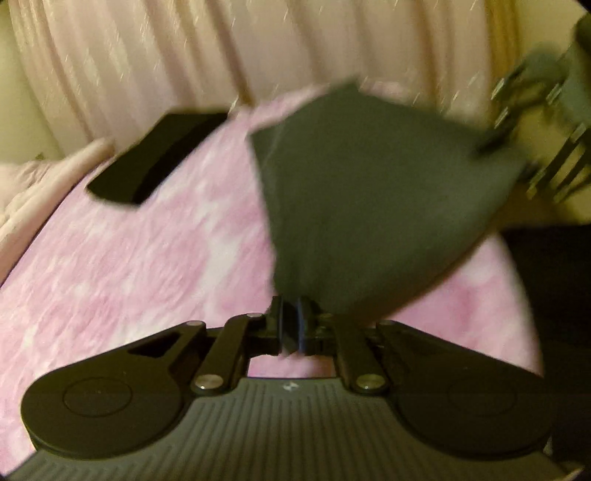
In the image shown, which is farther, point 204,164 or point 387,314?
point 204,164

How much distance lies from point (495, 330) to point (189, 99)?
3.491 ft

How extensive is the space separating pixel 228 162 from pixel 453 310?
0.369 metres

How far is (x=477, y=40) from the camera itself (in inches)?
24.11

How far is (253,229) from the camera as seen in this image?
27.9cm

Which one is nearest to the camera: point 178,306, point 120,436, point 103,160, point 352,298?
point 120,436

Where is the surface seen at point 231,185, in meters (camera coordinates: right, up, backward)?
(-0.083, 0.072, -0.360)

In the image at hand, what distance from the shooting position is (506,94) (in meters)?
0.154

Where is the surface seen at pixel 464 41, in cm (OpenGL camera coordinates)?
(60.2, 69.5, -63.1)

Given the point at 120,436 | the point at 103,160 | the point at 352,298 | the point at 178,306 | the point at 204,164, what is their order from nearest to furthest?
the point at 120,436 < the point at 352,298 < the point at 178,306 < the point at 204,164 < the point at 103,160

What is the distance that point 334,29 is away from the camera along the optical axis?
0.692 metres

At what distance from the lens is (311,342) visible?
102mm

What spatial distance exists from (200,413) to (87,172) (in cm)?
95.2

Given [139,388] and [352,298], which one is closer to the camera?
[139,388]

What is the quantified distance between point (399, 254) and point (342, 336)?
10.0 centimetres

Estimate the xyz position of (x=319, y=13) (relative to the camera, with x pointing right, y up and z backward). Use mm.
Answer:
(85, 723, -659)

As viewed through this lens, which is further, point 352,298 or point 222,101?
point 222,101

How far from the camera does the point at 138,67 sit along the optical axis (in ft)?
2.492

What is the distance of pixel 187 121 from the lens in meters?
0.532

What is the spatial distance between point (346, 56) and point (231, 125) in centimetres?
53.6

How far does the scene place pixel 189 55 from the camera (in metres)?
0.748

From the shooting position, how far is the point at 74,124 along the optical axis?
2.919 feet

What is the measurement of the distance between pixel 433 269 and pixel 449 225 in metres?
0.033
